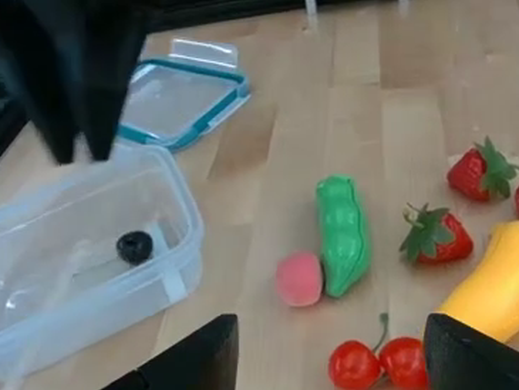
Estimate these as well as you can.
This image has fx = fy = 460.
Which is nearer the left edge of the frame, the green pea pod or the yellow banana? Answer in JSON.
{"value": "the green pea pod"}
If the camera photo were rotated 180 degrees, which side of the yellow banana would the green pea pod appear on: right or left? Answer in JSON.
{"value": "right"}
